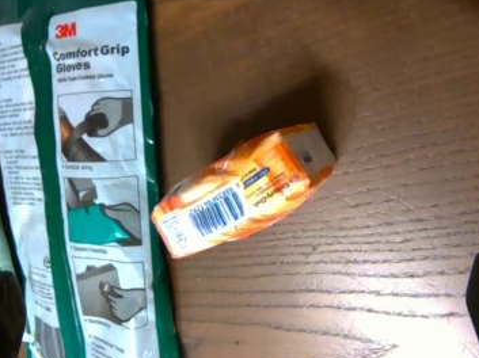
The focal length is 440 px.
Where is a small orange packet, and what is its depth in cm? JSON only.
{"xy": [243, 189], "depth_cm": 17.4}
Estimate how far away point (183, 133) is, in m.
0.243
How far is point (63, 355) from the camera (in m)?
0.282
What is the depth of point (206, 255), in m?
0.247
